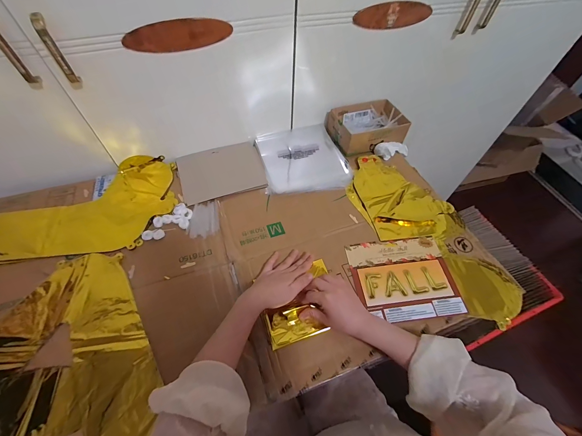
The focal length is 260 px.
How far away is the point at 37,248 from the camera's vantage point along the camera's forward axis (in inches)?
20.89

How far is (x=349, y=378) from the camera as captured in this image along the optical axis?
0.532m

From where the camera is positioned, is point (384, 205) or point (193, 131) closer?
point (384, 205)

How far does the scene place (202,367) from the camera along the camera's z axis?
13.12 inches

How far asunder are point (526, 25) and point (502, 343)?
141.9cm

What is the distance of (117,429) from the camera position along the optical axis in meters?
0.371

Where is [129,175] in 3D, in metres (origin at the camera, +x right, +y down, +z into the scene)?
(-0.404, -0.106, 0.657)

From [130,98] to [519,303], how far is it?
0.903 m

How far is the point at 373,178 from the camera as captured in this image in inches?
26.04

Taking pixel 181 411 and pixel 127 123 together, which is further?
pixel 127 123

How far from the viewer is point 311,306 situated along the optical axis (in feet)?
1.551

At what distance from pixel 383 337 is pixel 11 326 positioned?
2.009ft

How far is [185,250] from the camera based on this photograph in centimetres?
53.5

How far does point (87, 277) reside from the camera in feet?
1.618

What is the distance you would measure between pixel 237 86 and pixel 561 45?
107.6 centimetres

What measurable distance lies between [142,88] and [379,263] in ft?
2.079

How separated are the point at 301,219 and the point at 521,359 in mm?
1507

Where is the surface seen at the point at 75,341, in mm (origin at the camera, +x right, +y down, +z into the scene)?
(-351, 200, 428)

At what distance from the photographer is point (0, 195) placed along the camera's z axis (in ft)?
2.629

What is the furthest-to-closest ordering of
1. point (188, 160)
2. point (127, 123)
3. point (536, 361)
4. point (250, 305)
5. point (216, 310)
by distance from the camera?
point (536, 361) → point (188, 160) → point (127, 123) → point (216, 310) → point (250, 305)

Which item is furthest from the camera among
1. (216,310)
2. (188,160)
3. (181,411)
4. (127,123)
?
(188,160)

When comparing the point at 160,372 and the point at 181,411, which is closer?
the point at 181,411

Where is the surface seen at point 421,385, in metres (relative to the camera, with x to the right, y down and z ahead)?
(0.185, 0.238, 0.375)
